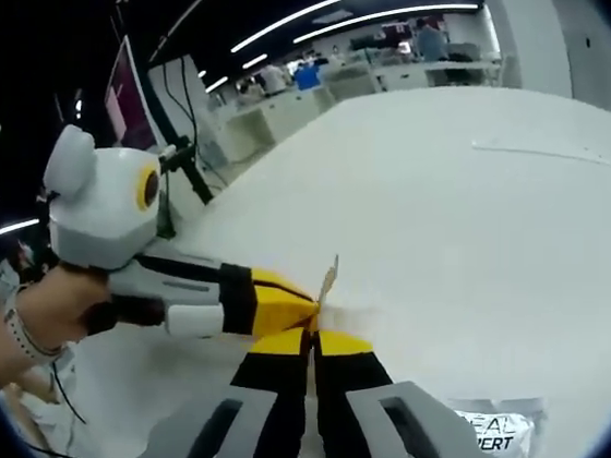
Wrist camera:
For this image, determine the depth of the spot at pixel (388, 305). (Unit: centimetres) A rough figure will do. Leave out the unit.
14
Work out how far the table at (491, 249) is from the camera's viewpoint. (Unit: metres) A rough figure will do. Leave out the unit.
0.14
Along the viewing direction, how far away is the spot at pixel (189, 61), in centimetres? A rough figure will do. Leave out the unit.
316
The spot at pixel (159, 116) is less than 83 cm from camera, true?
Yep.
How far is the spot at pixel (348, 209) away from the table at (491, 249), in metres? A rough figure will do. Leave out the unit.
0.15
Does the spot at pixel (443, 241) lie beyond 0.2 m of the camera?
Nope.
